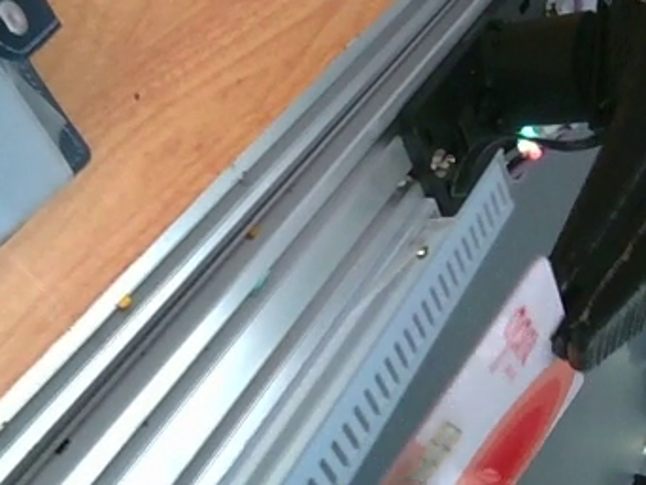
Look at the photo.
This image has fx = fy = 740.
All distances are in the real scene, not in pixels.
**Question:** Straight-line distance, the point at x=346, y=91 to the point at x=499, y=27? Tell me briefly.
**Answer:** ~126 millimetres

**Question:** how far away is the point at x=176, y=363 from the camera in this shot
Tell me briefly.
**Answer:** Around 283 millimetres.

**Question:** Depth comparison between the point at x=346, y=91 and the point at x=599, y=263: which is farther? Answer in a sentence.
**Answer:** That's the point at x=346, y=91.

**Question:** how far between the point at x=176, y=363 and the point at x=257, y=10
Tell me briefly.
**Answer:** About 148 millimetres.

**Question:** Is the point at x=257, y=10 or is the point at x=499, y=27 the farther one from the camera? Answer in a sentence.
**Answer:** The point at x=499, y=27 is more distant.

